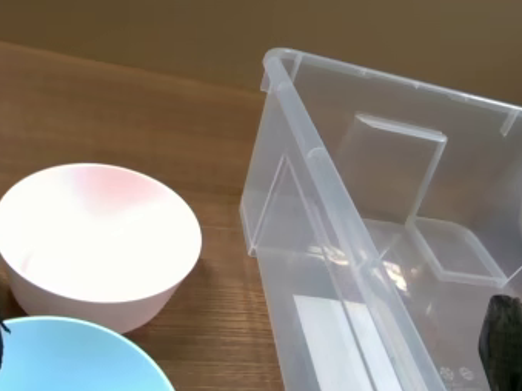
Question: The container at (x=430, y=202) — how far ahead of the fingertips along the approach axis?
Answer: 0.338 metres

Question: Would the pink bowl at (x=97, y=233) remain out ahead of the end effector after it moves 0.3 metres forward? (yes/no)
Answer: no

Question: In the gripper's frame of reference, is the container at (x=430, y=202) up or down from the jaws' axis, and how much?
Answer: down by 0.192 metres

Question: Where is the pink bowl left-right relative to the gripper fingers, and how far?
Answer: left by 0.101 metres

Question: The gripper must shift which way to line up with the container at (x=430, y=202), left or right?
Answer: right

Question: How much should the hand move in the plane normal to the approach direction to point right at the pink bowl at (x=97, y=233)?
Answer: left by 0.101 metres and down by 0.135 metres

